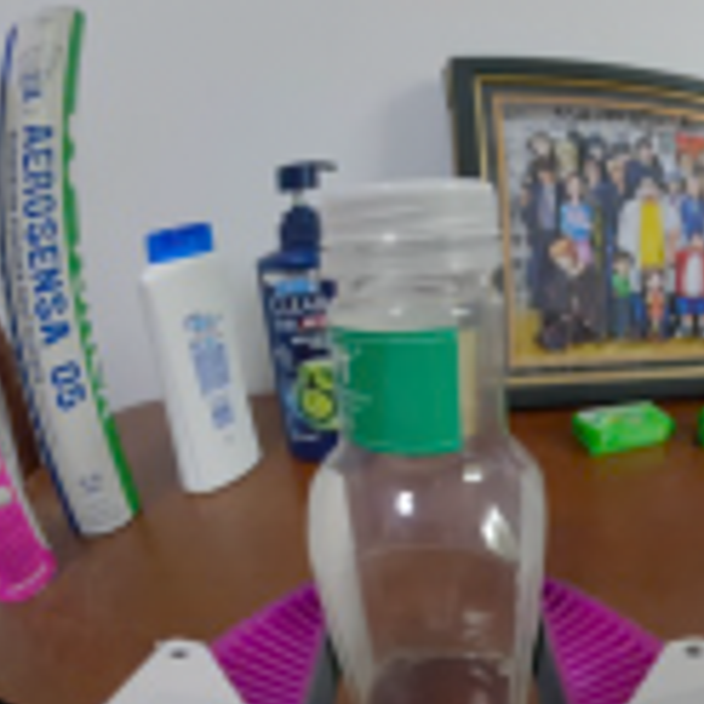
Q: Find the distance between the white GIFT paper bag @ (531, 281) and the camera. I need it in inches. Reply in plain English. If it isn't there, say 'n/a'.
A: n/a
